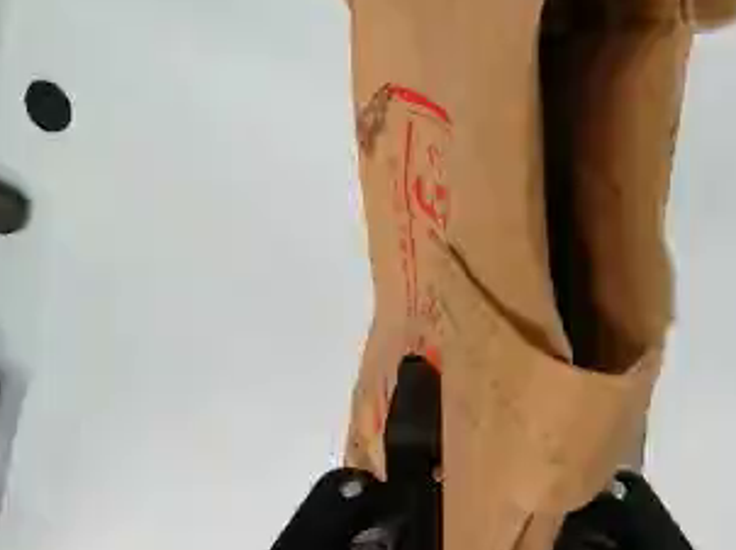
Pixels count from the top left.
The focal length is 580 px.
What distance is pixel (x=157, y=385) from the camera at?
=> around 102.5cm
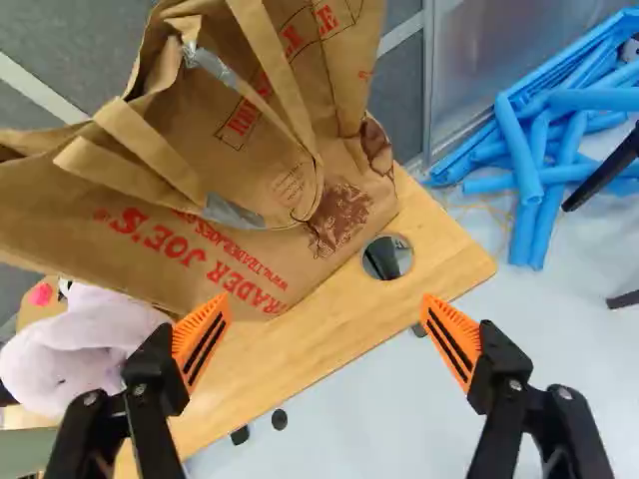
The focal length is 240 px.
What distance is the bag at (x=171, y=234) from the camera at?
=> around 24.1cm
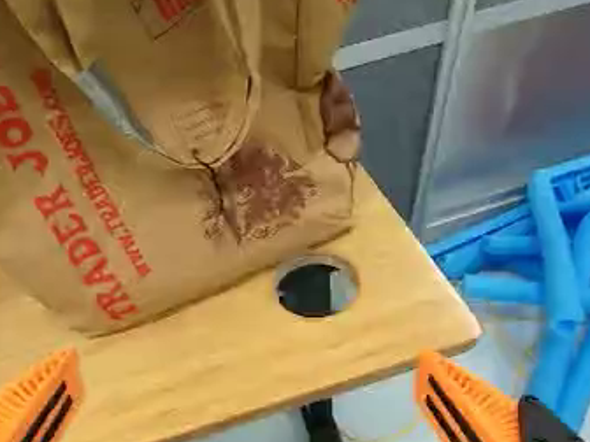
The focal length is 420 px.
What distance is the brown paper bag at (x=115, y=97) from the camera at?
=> around 27.9cm
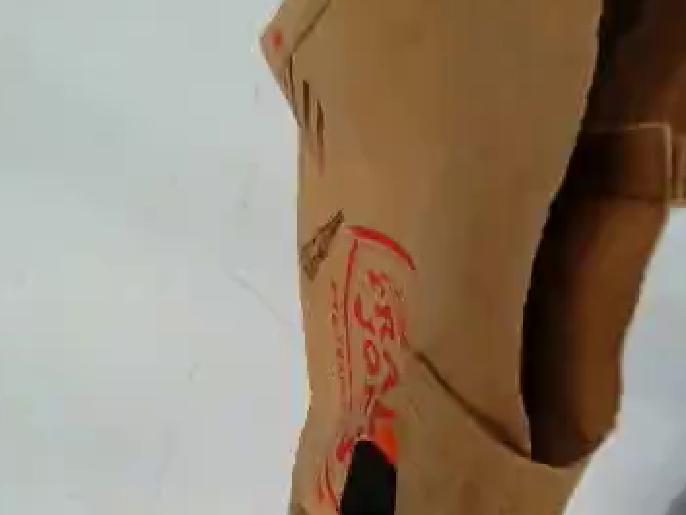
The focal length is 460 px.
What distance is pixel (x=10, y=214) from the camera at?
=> around 54.2cm
